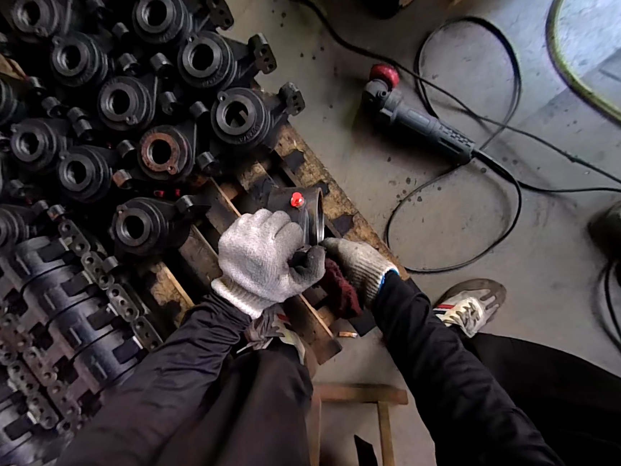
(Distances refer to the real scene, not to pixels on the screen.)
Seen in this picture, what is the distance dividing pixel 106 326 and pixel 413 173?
28.57 inches

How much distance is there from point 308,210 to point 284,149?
0.225 m

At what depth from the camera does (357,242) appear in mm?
419

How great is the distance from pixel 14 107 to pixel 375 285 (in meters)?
0.785

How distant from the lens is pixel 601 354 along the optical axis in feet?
1.935

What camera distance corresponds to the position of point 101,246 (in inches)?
25.30

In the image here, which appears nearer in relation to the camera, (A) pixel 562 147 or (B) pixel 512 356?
(B) pixel 512 356

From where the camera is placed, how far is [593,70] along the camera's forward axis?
1.839ft

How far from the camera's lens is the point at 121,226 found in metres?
0.511

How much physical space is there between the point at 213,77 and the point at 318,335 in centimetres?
53.0

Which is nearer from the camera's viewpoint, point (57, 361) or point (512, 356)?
point (512, 356)

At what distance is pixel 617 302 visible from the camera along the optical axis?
21.88 inches

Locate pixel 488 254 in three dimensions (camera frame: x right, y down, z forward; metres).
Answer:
(0.399, 0.047, 0.618)

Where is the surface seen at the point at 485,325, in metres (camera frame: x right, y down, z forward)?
(0.373, 0.196, 0.585)

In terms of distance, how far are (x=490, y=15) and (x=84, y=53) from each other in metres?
0.819

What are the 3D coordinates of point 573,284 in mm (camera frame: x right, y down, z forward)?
(552, 108, 577)

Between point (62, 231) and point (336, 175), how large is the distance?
0.592m

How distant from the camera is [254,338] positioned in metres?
0.472

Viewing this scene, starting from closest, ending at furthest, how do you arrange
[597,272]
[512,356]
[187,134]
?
[512,356] → [187,134] → [597,272]

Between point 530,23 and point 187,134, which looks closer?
point 187,134

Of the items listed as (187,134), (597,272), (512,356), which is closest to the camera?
(512,356)

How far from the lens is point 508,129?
1.926 ft

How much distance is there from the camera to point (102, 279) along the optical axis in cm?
55.8
